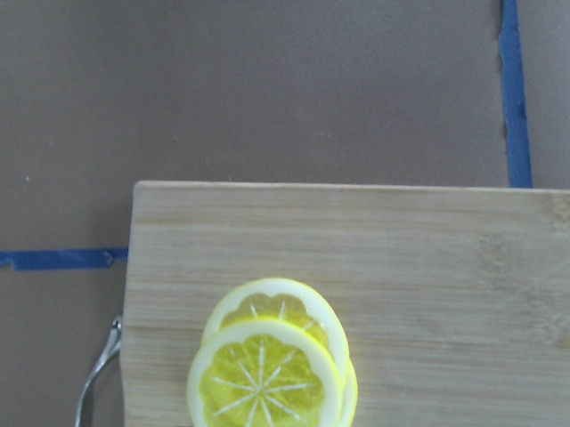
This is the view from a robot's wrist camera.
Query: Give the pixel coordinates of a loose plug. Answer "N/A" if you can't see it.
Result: N/A
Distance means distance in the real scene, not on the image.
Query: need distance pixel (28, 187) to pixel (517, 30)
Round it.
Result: 25 centimetres
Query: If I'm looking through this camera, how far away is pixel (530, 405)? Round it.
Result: 15 centimetres
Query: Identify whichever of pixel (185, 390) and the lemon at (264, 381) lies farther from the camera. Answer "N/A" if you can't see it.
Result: pixel (185, 390)
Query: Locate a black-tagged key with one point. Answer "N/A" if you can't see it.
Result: N/A
